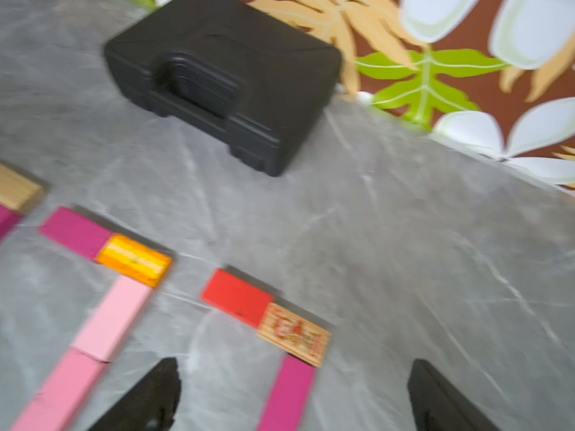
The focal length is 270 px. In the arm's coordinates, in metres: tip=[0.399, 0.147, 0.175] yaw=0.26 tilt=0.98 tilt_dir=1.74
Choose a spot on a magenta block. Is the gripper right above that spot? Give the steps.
Magenta block: at (280, 420)
Spot straight below the gripper: (270, 380)
Error right in the image ≈ 0.009 m
Error up in the image ≈ -0.026 m
Image right, in the arm's axes = (cos(yaw), sin(yaw)) = (cos(0.26), sin(0.26)) = (0.966, 0.257)
Image up, in the arm's axes = (-sin(yaw), cos(yaw)) = (-0.257, 0.966)
Move = error right × image right + error up × image up = 0.009 × (0.966, 0.257) + (-0.026) × (-0.257, 0.966) = (0.015, -0.023) m
Target = tip + move = (0.399, 0.147) + (0.015, -0.023) = (0.414, 0.124) m
Distance to move = √(0.015² + (-0.023)²) = 0.027 m
Lined up (within 0.02 m)? 0.027 ≥ 0.02, so no
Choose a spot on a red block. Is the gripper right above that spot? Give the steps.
Red block: at (234, 296)
Spot straight below the gripper: (270, 380)
Error right in the image ≈ -0.036 m
Error up in the image ≈ 0.061 m
Image right, in the arm's axes = (cos(yaw), sin(yaw)) = (cos(0.26), sin(0.26)) = (0.966, 0.257)
Image up, in the arm's axes = (-sin(yaw), cos(yaw)) = (-0.257, 0.966)
Move = error right × image right + error up × image up = -0.036 × (0.966, 0.257) + 0.061 × (-0.257, 0.966) = (-0.050, 0.050) m
Target = tip + move = (0.399, 0.147) + (-0.050, 0.050) = (0.349, 0.197) m
Distance to move = √((-0.050)² + 0.050²) = 0.071 m
Lined up (within 0.02 m)? 0.071 ≥ 0.02, so no
